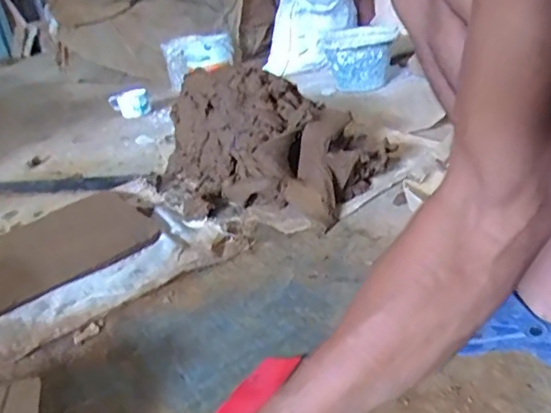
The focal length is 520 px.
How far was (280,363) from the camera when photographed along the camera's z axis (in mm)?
618

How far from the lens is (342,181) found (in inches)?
36.84

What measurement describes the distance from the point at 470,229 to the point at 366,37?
1320 millimetres

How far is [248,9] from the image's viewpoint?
2.264 m

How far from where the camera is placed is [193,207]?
985 mm

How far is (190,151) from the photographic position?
1144mm

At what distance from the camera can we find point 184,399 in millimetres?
600

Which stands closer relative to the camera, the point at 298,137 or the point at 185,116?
the point at 298,137

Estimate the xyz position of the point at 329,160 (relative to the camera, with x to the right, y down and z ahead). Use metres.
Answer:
(0.097, -0.082, 0.930)

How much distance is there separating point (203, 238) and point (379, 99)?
75.7 cm

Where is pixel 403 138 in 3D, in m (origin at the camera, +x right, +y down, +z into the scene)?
(0.294, -0.155, 1.180)

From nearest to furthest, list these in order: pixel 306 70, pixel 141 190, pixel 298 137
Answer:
pixel 298 137
pixel 141 190
pixel 306 70

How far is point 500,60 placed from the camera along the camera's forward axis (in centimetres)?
29.6

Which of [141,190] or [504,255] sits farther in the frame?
[141,190]

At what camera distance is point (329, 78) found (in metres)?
1.863

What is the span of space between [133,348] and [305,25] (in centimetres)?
139.8

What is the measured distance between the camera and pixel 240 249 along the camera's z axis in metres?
0.870

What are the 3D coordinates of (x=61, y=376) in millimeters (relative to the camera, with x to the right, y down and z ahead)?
(-268, 213, 664)

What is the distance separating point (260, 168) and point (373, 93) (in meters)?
0.694

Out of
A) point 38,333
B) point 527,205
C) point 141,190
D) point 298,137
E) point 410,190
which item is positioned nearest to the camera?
point 527,205

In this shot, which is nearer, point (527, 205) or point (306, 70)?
point (527, 205)

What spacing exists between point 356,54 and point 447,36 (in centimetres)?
104.0

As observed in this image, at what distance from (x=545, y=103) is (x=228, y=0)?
211.0 cm
